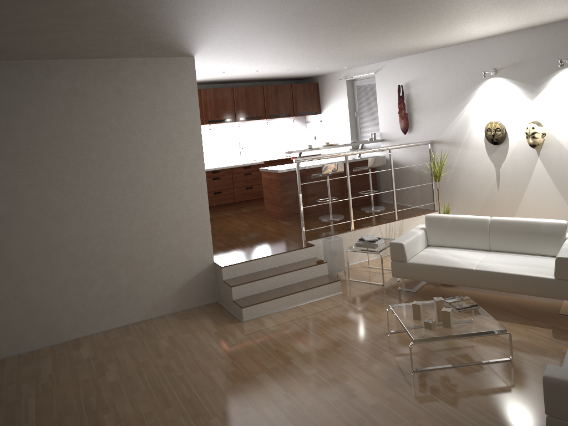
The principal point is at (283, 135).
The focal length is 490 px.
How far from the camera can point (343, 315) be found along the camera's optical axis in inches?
191

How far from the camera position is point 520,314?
451 centimetres

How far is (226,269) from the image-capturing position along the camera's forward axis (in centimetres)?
537

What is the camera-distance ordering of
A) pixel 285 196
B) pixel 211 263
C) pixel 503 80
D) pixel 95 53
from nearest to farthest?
pixel 95 53 < pixel 211 263 < pixel 503 80 < pixel 285 196

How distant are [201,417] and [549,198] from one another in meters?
4.46

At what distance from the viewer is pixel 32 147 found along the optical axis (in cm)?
472

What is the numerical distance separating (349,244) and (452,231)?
57.8 inches

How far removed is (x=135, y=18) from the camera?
11.1 feet

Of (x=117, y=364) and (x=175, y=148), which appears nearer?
(x=117, y=364)

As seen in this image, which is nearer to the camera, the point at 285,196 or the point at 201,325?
the point at 201,325

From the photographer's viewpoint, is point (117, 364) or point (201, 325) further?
point (201, 325)

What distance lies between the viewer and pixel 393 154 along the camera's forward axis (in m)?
7.95

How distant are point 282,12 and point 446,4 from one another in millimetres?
1340

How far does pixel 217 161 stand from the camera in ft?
30.3

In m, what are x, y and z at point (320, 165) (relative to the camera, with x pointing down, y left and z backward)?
(0.47, -0.59, -7.74)

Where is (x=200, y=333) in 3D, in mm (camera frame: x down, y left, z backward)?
(1934, 816, -4748)

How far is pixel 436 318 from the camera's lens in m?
3.98

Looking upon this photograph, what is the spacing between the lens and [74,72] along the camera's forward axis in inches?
193

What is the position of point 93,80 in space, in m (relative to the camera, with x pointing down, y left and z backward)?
(-0.56, 1.96, -4.99)

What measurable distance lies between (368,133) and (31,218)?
5.69 metres

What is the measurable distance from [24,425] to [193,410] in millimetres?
1206

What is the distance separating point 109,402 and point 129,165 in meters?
2.28

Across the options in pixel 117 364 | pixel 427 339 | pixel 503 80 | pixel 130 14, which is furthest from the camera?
pixel 503 80
